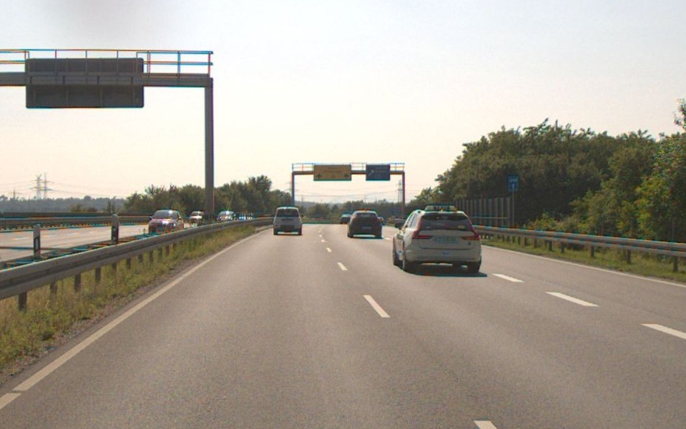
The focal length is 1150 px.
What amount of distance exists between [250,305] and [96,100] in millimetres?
34987

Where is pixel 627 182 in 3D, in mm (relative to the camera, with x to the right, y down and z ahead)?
(10534, -1126, 43081)

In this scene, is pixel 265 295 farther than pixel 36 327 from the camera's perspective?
Yes

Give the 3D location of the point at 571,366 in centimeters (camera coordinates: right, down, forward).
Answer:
(231, 146, 1176)

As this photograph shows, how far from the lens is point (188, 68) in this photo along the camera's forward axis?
168 ft

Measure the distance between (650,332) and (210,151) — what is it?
3702 centimetres

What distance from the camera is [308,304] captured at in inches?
727

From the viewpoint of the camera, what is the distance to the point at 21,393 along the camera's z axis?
9.41 meters

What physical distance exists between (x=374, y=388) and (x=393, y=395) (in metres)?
0.38

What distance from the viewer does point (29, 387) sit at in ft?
31.8

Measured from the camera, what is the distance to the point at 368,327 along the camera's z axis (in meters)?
15.2

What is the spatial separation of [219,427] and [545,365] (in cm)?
467

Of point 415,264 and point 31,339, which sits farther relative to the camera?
point 415,264

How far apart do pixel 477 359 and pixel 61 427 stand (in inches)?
210

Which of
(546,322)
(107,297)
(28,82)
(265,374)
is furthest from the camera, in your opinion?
(28,82)

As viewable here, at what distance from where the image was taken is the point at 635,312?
18378 mm

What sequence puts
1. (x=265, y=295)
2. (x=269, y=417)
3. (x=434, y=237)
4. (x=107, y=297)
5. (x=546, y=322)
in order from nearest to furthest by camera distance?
(x=269, y=417), (x=546, y=322), (x=107, y=297), (x=265, y=295), (x=434, y=237)

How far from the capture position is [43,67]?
51.2 m

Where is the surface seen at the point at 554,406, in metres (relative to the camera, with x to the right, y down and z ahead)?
(1.68, 1.46, 9.28)

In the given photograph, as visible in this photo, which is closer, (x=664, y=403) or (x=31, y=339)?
(x=664, y=403)

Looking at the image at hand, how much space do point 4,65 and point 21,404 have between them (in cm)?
4428

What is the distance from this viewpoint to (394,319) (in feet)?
52.8

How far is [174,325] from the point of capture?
48.7 ft
